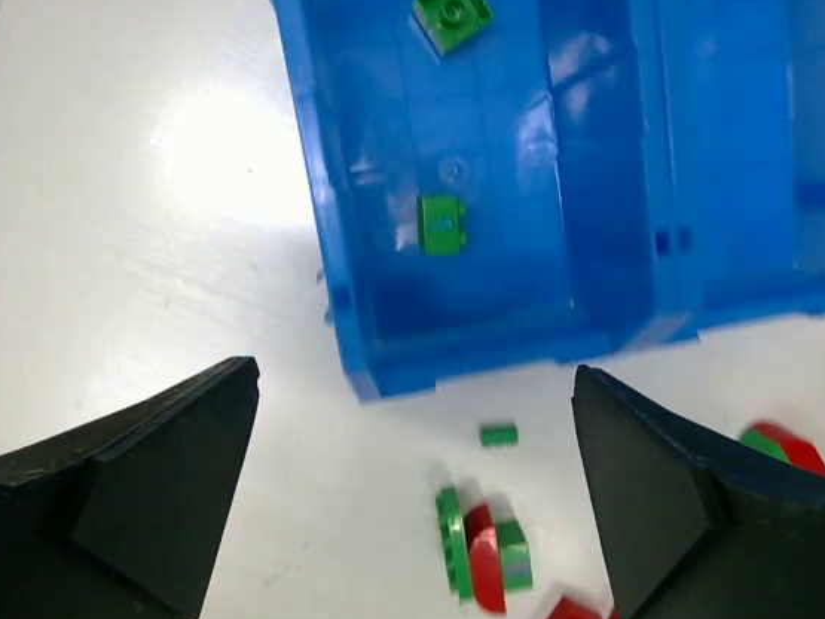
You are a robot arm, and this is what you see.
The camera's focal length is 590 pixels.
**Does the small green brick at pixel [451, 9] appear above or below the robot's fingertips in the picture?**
Above.

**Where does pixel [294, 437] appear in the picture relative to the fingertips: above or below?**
Below.

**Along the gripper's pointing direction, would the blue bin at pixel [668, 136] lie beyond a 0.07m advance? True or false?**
True.

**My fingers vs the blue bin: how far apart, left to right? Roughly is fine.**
0.10m to the right.

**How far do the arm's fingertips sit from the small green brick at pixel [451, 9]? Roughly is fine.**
0.25m.

